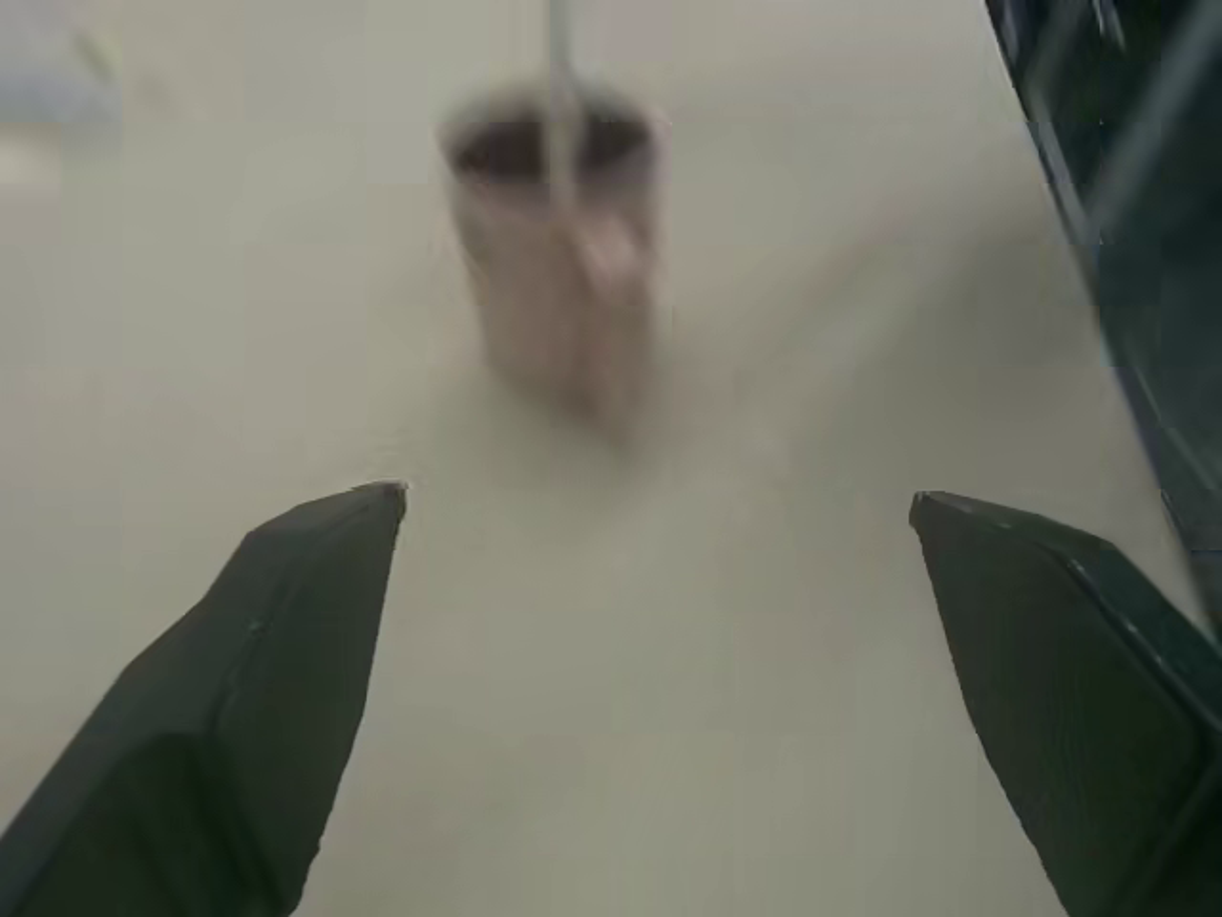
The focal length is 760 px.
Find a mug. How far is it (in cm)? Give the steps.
Location: (556, 249)
Endpoints: (466, 258), (653, 258)
Span in the image = 653 - 466 = 187 px
Physical span ≈ 7.0 cm
Distance = focal length * physical span / span in the image = 760 * 7.0 / 187 = 28.4 cm
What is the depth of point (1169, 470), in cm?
27.6
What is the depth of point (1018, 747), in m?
0.078
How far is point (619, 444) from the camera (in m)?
0.294
